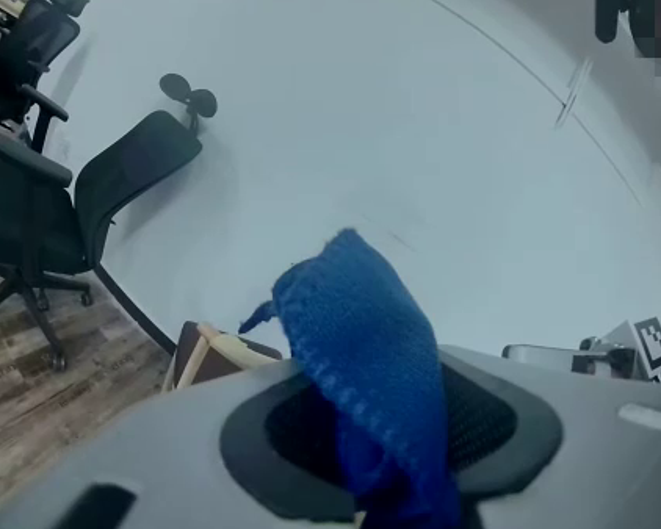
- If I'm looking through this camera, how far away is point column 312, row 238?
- Point column 312, row 238 sits 911mm from the camera.
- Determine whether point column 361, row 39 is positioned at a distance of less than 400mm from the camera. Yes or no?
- no
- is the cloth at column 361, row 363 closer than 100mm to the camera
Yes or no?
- yes
